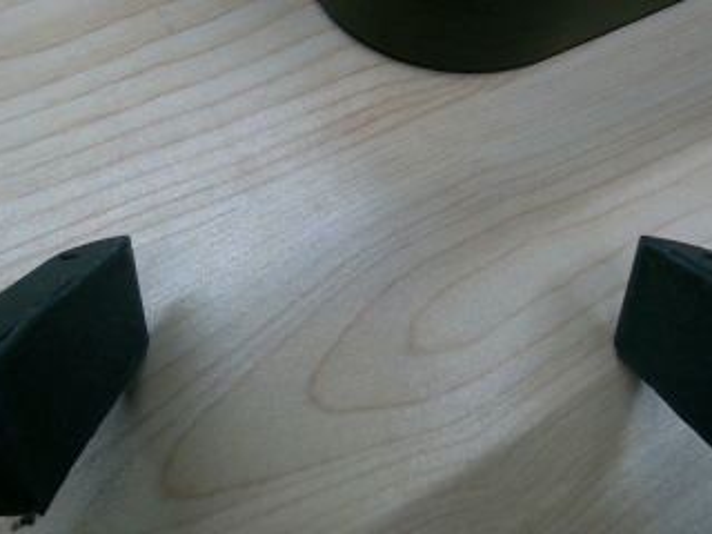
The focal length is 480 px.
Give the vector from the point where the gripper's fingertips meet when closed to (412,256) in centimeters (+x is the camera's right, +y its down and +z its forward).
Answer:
(0.4, -0.4, -0.9)

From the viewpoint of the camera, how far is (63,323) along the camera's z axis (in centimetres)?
6.3

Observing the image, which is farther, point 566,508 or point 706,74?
point 706,74

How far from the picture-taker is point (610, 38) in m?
0.127

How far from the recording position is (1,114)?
0.114 meters

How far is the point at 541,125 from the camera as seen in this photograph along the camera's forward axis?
0.381 feet

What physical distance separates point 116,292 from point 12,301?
0.016 meters

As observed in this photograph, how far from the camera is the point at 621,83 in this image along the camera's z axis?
122mm

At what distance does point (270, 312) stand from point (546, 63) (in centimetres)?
9.4

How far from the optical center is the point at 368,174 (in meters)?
0.110

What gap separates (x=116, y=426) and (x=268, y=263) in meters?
0.042

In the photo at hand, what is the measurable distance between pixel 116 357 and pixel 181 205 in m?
0.041

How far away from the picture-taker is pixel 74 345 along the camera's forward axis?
0.065m

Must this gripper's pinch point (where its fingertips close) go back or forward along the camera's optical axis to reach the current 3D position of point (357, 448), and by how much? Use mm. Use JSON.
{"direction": "back", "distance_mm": 24}

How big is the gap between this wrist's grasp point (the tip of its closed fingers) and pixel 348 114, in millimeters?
40

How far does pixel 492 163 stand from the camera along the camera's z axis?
11.2cm

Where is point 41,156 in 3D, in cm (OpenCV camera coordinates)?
(-7.3, -2.5, 10.9)

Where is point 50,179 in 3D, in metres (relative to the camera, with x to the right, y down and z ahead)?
(-0.069, -0.020, 0.107)

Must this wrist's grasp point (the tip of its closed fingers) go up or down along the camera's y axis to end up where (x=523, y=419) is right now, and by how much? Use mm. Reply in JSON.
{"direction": "down", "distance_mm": 26}

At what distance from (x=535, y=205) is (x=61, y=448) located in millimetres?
98

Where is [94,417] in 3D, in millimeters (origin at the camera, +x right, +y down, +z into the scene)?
(-38, 22, 69)

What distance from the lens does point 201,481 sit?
0.278 ft

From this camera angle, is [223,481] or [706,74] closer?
[223,481]
